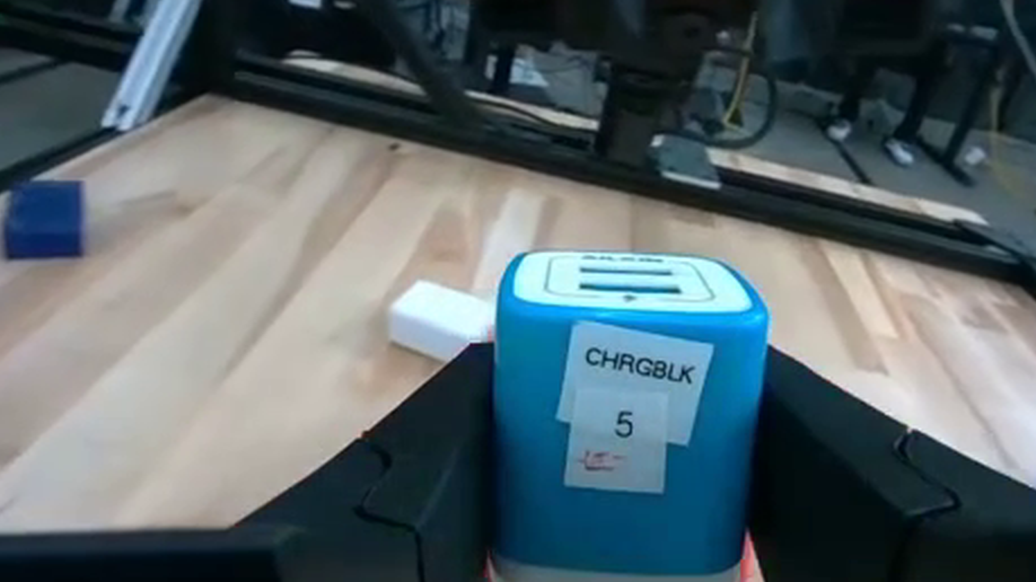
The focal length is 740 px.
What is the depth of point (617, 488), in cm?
8.7
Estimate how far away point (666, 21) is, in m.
0.299
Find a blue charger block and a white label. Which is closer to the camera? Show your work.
Blue charger block: at (46, 201), depth: about 39.3 cm
White label: at (617, 427), depth: about 8.6 cm
Compare the depths: 8.6 < 39.3
Closer to the camera: white label
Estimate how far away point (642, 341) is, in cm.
8.4
